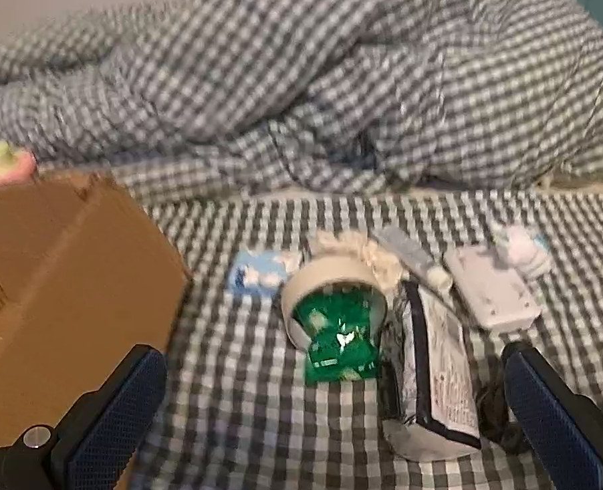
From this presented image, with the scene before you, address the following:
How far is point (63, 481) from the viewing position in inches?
2.33

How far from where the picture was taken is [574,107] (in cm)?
43.4

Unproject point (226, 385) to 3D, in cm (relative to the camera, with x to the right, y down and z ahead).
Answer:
(-6.1, 11.1, 31.1)

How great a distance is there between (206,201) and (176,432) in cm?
32.1

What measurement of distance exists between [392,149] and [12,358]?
434 millimetres

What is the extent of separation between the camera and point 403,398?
0.226 meters

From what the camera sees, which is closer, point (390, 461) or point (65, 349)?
point (65, 349)

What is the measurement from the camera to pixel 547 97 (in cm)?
41.4

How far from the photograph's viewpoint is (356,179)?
0.512m

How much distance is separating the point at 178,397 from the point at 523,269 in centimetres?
33.0

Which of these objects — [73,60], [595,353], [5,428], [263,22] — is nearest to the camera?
[5,428]

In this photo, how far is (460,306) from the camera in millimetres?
360

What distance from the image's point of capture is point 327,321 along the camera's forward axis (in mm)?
322

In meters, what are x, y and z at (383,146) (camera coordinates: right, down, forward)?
(0.096, -0.116, 0.470)

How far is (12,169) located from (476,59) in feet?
1.856

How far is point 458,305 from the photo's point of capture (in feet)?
1.181

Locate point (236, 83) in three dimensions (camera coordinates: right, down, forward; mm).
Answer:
(-80, -190, 458)

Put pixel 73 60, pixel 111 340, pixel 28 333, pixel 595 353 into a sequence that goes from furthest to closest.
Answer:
pixel 73 60 → pixel 595 353 → pixel 111 340 → pixel 28 333

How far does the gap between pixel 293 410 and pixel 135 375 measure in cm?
22.4

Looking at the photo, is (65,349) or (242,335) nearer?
(65,349)

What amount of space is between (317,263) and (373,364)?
3.56 inches

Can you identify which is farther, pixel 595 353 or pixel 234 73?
pixel 234 73

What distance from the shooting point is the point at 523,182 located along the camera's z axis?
478 mm
